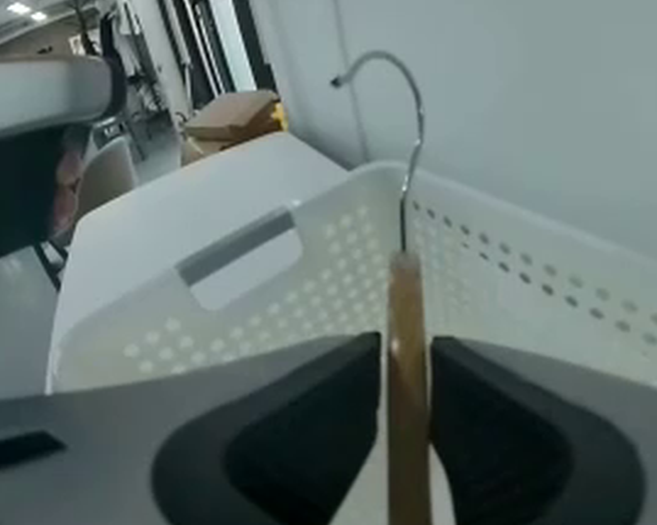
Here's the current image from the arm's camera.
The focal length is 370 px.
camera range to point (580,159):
38.9 centimetres
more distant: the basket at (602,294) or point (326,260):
Point (326,260)
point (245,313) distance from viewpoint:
27.9 centimetres
